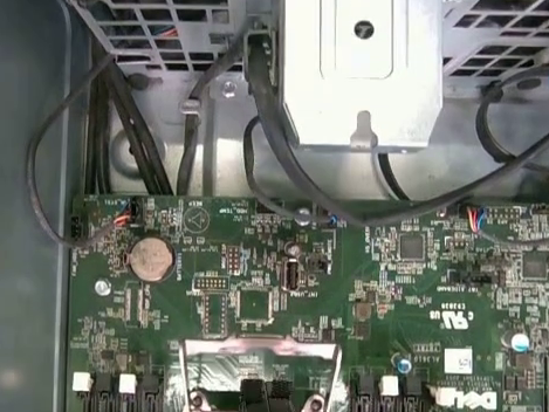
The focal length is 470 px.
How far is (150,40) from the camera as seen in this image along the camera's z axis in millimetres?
192

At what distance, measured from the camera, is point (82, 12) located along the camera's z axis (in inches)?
6.55

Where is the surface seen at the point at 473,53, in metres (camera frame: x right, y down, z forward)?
(0.085, -0.066, 0.209)

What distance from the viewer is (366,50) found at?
0.145 metres

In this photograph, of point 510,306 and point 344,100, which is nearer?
point 344,100

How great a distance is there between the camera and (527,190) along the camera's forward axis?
242mm

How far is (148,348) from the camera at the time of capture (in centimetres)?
21.3

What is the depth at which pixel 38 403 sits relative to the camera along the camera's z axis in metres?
0.186

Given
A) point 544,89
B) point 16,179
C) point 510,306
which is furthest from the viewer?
point 544,89

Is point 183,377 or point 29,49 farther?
point 183,377

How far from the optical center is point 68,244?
192 millimetres

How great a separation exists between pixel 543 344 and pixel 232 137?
179 millimetres

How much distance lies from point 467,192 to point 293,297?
0.092 meters

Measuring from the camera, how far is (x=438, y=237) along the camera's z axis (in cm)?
22.6

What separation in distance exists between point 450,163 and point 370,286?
0.076 metres

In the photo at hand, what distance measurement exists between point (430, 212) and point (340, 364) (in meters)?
0.081

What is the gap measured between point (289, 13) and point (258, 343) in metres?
0.144

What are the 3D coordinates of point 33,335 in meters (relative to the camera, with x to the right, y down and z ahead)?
(-0.100, 0.053, 0.182)

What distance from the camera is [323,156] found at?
0.239m

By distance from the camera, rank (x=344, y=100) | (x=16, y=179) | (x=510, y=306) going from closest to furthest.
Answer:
1. (x=344, y=100)
2. (x=16, y=179)
3. (x=510, y=306)

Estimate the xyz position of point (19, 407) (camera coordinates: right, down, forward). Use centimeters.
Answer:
(-9.9, 7.9, 17.0)

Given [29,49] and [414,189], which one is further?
[414,189]

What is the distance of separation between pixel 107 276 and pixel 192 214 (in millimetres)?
50
